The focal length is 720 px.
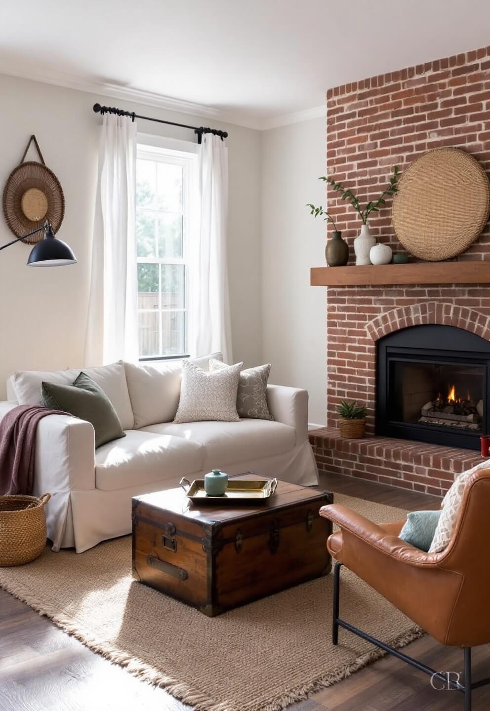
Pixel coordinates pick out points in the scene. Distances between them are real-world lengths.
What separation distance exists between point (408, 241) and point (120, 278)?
213 centimetres

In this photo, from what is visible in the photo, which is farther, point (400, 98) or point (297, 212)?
point (297, 212)

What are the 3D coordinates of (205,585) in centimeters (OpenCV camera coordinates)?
(-16, 95, 295)

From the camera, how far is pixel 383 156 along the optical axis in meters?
5.23

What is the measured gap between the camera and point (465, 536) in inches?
81.3

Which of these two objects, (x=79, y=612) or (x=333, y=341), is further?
(x=333, y=341)

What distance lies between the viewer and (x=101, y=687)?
241 centimetres

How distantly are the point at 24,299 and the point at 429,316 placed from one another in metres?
2.83

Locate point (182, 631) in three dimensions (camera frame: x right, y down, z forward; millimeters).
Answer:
(-247, 1085, 2809)

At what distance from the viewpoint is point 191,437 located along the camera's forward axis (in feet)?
14.5

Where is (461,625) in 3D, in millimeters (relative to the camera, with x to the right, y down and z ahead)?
(644, 802, 2127)

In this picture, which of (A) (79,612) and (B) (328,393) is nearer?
(A) (79,612)

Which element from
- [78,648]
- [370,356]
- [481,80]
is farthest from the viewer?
[370,356]

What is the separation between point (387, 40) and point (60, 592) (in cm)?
368

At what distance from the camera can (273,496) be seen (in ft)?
10.9

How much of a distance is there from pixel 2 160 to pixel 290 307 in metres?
2.78

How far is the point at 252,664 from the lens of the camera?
255cm

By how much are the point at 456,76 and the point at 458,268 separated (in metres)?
1.29

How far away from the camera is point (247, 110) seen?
6152 millimetres

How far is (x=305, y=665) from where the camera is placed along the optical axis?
2541 mm

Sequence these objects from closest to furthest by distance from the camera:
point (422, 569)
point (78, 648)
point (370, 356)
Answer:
point (422, 569) → point (78, 648) → point (370, 356)

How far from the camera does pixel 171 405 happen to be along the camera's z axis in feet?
16.2

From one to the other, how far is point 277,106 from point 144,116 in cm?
115
